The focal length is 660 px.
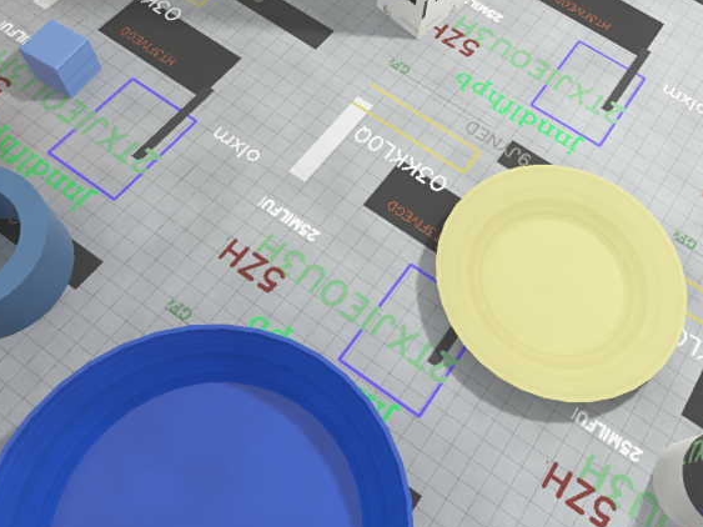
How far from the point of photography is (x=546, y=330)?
1.525 ft

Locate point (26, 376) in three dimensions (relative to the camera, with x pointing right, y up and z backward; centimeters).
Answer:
(-21.1, -7.4, -44.6)

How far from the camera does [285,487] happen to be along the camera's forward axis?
419 millimetres

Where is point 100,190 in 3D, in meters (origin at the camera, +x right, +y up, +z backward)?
(-0.186, 0.054, -0.502)

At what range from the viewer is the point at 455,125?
537 millimetres

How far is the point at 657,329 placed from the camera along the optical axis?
45.6 centimetres

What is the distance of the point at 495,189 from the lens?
19.46 inches

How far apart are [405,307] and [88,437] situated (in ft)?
0.73

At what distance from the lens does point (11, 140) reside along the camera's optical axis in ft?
1.69

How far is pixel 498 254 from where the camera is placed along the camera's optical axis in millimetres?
487

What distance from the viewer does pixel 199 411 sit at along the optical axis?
436 millimetres

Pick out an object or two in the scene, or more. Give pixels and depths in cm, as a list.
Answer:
- plate [561, 282]: 48.0 cm
- cube [60, 58]: 50.5 cm

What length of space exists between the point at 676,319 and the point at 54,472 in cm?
41.9

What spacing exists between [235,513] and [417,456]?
0.391 ft

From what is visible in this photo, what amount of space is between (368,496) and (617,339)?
206 mm
